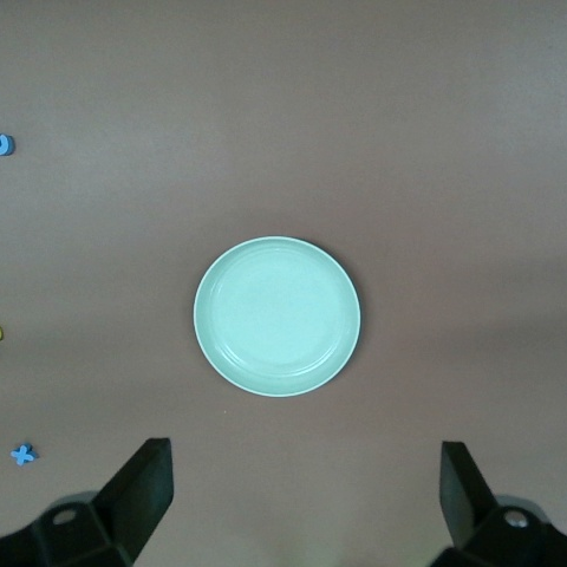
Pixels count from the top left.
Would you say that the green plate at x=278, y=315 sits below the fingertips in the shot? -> no
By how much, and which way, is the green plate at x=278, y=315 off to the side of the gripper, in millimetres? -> left by 63 millimetres
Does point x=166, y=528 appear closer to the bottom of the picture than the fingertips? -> yes
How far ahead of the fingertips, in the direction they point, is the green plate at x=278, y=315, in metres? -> approx. 0.403 metres
